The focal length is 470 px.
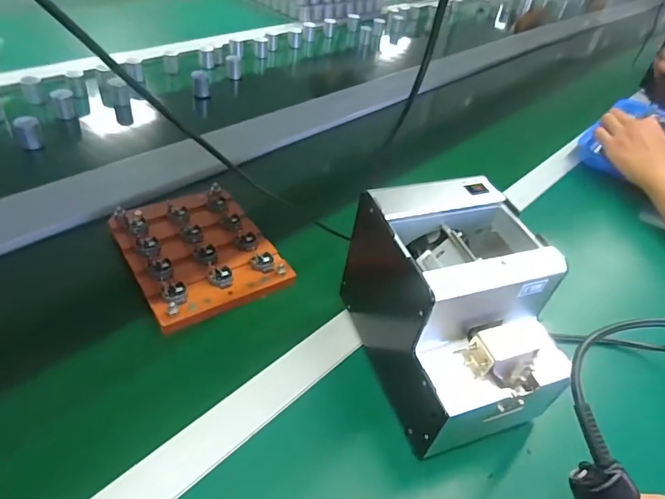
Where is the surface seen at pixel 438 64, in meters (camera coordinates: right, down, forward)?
(0.362, -0.631, 1.598)

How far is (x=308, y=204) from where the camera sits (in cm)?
125.3

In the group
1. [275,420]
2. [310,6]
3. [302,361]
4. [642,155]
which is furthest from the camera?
[310,6]

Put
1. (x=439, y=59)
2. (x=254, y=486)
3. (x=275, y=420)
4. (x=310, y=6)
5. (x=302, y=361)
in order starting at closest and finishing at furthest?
(x=254, y=486), (x=275, y=420), (x=302, y=361), (x=310, y=6), (x=439, y=59)

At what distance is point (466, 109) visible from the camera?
2093 millimetres

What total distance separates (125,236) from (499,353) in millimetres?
406

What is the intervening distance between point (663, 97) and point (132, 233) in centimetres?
86.5

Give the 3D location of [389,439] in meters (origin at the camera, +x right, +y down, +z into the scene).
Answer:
(0.047, 0.156, 0.386)

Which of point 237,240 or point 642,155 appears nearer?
point 237,240

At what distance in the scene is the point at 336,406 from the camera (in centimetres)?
40.1

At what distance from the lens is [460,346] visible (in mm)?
370

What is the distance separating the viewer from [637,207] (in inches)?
27.49

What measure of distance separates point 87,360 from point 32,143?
1.293 feet

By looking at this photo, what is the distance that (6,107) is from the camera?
2.303ft

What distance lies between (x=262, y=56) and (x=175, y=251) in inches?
25.87

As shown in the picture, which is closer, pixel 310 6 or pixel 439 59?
pixel 310 6

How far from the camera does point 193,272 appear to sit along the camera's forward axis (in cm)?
49.5

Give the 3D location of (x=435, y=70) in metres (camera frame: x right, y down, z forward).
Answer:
(0.354, -0.611, 1.604)

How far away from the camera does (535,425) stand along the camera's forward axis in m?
0.421

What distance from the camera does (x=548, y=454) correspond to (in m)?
0.399

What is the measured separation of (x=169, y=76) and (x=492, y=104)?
1.633m

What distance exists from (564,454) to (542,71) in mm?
2091

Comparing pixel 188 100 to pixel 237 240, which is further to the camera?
pixel 188 100
